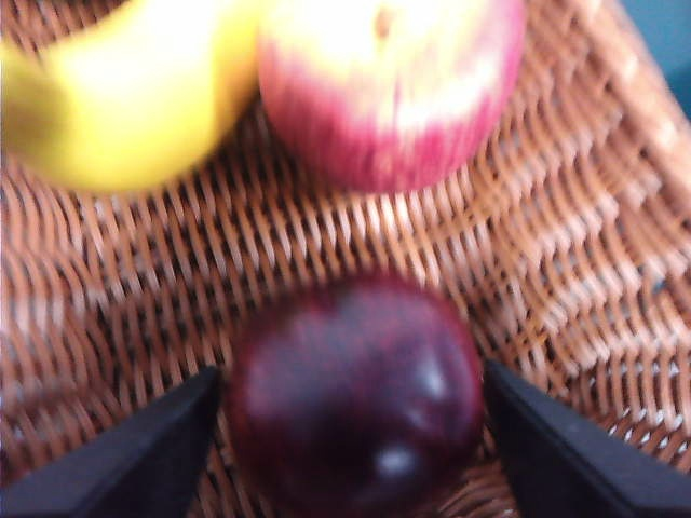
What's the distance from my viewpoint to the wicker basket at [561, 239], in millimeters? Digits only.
148

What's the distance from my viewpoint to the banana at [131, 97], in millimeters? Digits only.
109

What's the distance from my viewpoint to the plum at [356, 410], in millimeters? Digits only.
92

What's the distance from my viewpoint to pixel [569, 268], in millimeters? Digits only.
148

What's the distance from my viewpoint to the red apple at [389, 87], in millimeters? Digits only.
109

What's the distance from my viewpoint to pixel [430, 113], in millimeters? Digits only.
110

